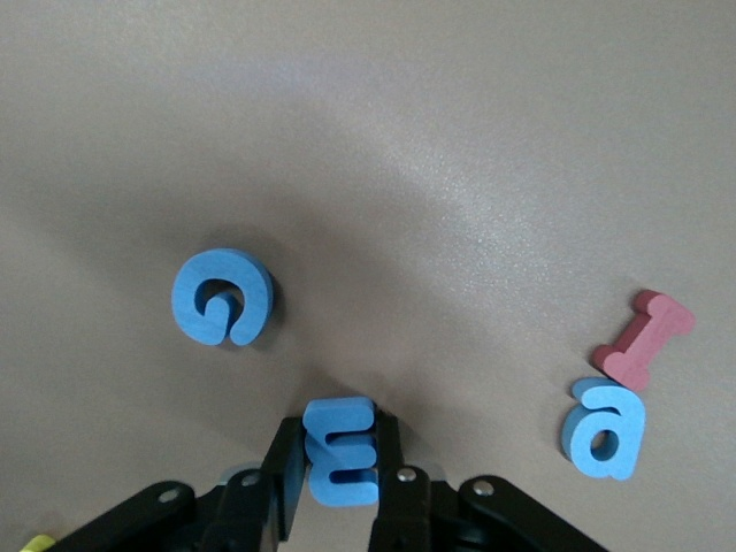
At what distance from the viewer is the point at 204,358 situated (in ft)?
0.500

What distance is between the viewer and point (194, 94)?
14.1 centimetres

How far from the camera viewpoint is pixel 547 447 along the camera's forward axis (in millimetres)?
158

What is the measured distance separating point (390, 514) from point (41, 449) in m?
0.136

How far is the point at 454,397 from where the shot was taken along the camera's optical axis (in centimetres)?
15.5

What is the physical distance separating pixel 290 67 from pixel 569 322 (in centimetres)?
12.5

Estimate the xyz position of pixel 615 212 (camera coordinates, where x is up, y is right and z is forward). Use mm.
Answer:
(22, 82, 147)

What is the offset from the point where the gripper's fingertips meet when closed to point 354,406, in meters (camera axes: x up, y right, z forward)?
(0.017, 0.006, -0.016)

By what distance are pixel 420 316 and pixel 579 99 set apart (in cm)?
8.7

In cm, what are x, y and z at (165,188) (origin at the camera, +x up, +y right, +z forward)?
(2.9, -6.7, 14.5)

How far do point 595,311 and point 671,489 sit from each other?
7.4 centimetres

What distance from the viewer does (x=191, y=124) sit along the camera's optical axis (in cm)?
14.2

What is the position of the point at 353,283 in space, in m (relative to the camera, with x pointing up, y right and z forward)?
(-0.002, -0.006, 0.149)

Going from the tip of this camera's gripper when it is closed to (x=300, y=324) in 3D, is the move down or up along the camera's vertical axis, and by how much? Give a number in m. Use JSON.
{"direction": "up", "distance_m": 0.044}

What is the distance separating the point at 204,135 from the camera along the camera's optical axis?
0.143 metres

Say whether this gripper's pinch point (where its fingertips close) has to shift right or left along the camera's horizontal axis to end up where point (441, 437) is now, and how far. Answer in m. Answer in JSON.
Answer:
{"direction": "right", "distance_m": 0.036}

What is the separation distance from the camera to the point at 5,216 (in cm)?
14.6

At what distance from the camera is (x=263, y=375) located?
153mm

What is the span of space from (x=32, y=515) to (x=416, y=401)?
5.69 inches

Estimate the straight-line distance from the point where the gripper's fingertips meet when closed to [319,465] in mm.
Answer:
16

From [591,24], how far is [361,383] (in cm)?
13.8

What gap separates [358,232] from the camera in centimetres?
14.7
